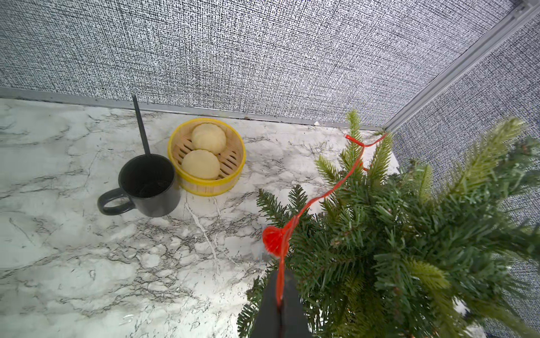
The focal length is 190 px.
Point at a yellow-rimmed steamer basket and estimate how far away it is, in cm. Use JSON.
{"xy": [231, 157], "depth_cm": 45.8}
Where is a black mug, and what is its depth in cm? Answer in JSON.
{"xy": [149, 184], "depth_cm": 36.5}
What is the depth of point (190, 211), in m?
0.400
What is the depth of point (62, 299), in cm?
28.4
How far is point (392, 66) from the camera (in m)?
0.581
